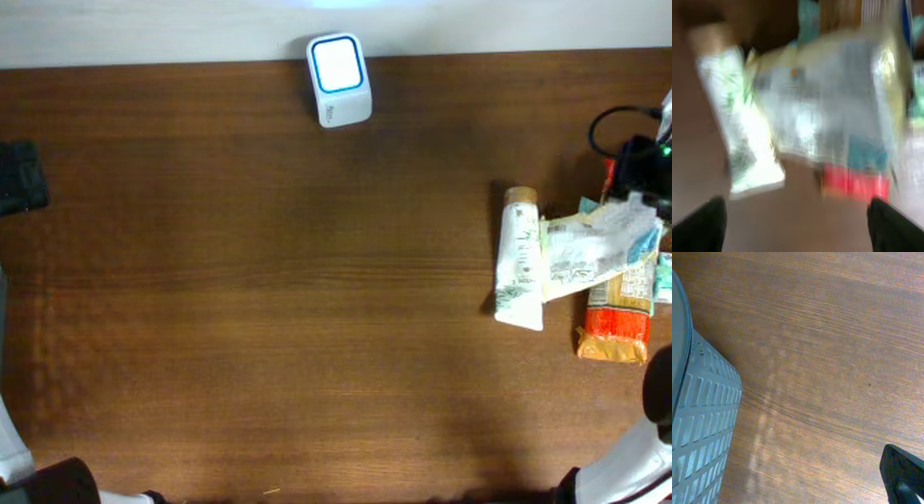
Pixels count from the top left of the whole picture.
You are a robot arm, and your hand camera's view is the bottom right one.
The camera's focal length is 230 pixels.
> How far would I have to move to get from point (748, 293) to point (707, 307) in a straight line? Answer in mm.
Best guess: 87 mm.
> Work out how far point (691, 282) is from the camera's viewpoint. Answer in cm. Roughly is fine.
Point (691, 282) sits about 45 cm away.
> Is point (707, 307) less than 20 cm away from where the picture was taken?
no
